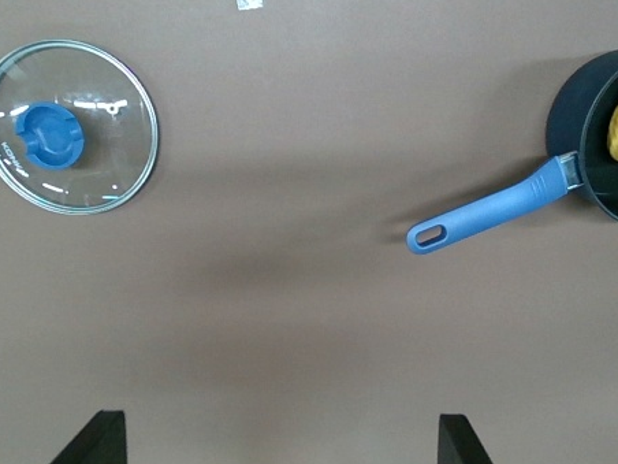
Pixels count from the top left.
Query: How far away is the lid from the hand's fingertips? (Unit: millimetres) No need to be exact. Leave out the unit.
Result: 405
